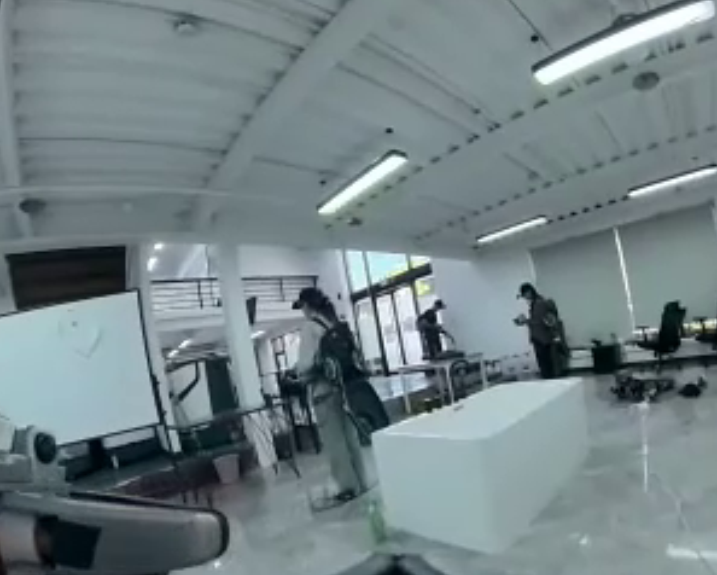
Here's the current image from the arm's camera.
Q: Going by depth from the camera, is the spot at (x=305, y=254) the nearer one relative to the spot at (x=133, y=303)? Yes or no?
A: no
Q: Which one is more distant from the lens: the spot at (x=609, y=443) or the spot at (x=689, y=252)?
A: the spot at (x=689, y=252)
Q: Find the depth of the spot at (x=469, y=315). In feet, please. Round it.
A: ~16 ft
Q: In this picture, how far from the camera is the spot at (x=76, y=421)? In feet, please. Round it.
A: ~6 ft
